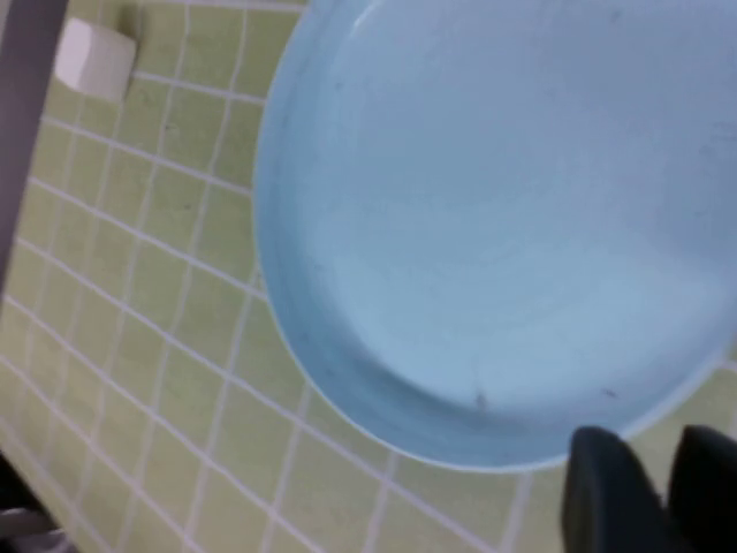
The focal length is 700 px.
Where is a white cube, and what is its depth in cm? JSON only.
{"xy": [96, 57], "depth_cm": 37.3}
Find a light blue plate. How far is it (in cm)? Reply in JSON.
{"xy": [498, 181], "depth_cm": 22.4}
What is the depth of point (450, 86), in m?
0.240
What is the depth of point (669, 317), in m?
0.185
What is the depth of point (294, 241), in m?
0.283
